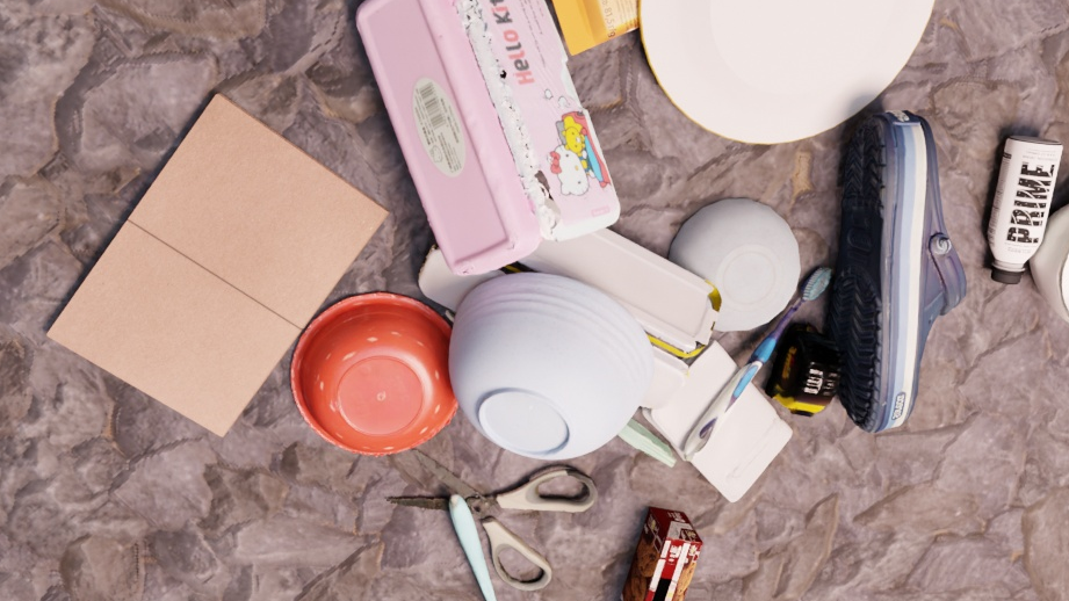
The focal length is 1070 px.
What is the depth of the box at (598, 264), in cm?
78.4
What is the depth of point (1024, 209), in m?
0.824
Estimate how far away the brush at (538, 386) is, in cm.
81.8
